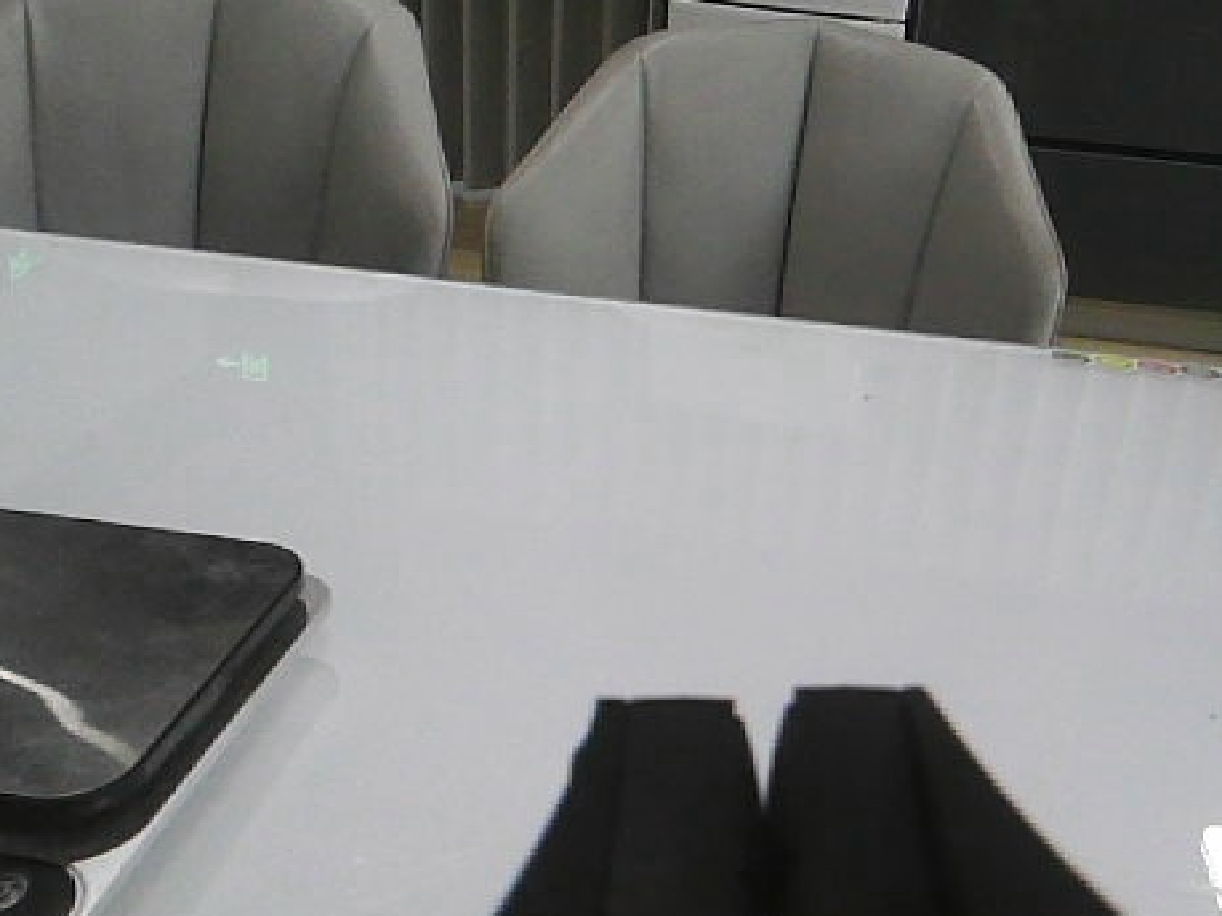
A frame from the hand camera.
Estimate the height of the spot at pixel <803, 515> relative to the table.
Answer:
About 0 mm
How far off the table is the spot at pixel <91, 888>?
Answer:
About 25 mm
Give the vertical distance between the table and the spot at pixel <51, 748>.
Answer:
About 38 mm
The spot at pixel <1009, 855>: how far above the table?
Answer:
About 208 mm
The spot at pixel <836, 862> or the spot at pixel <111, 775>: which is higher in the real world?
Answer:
The spot at pixel <836, 862>
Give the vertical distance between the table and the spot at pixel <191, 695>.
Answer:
About 39 mm
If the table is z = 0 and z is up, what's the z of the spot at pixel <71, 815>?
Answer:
About 32 mm
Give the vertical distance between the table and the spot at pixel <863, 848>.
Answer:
About 202 mm
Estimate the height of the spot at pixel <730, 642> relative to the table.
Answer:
About 0 mm
